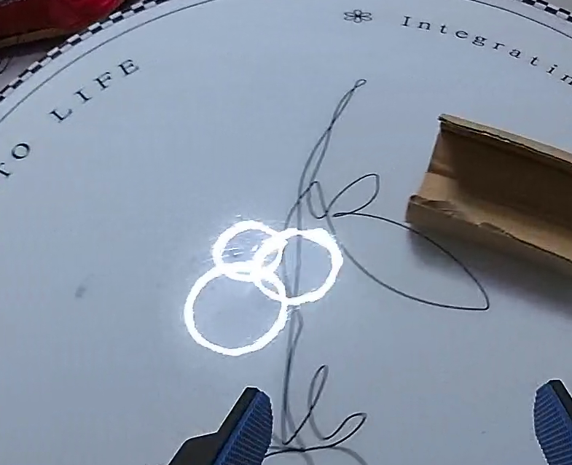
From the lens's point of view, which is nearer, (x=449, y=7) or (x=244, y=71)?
(x=244, y=71)

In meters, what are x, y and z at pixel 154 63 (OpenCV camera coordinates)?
(-0.115, -0.139, 0.346)

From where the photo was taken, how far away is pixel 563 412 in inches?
3.26

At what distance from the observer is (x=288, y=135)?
273mm

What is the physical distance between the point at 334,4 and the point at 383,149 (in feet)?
0.642

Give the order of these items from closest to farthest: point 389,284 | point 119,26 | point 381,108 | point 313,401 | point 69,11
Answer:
point 313,401 → point 389,284 → point 381,108 → point 119,26 → point 69,11

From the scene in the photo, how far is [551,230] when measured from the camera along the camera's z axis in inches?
7.97

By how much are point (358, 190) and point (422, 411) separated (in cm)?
12.3

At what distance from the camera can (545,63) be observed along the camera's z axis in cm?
30.1

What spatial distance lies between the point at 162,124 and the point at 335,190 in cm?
13.6

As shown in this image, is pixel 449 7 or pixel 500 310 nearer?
pixel 500 310

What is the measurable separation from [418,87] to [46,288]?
0.886ft

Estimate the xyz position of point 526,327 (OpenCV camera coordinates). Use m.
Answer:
(0.111, 0.044, 0.184)

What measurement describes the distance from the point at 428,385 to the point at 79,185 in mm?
244

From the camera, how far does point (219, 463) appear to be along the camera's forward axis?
8.6 cm

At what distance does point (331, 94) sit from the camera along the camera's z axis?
293 millimetres

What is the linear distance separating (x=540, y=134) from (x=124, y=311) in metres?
0.271

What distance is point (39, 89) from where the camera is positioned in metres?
0.363

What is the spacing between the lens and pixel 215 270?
22.5cm

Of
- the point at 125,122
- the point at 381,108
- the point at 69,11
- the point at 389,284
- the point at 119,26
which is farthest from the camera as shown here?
the point at 69,11

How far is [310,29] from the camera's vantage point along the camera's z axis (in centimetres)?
34.8

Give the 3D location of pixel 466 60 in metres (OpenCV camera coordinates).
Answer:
(0.130, -0.135, 0.306)
